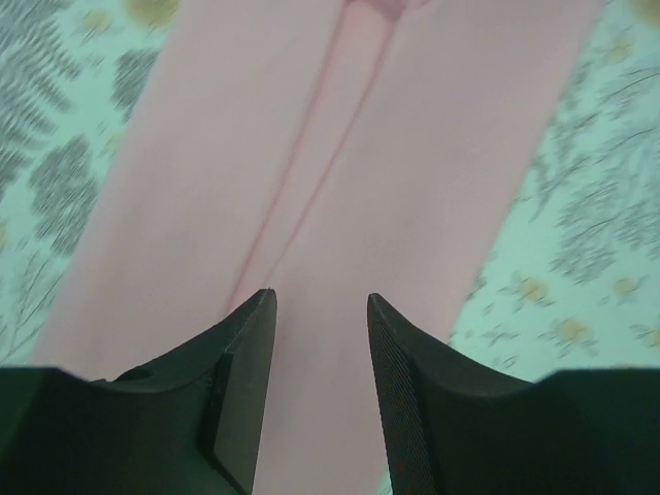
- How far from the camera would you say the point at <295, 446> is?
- ~255mm.
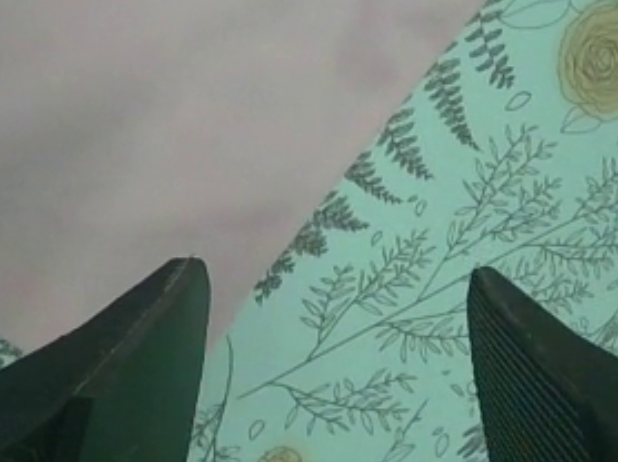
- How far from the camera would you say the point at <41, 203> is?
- ~233mm.
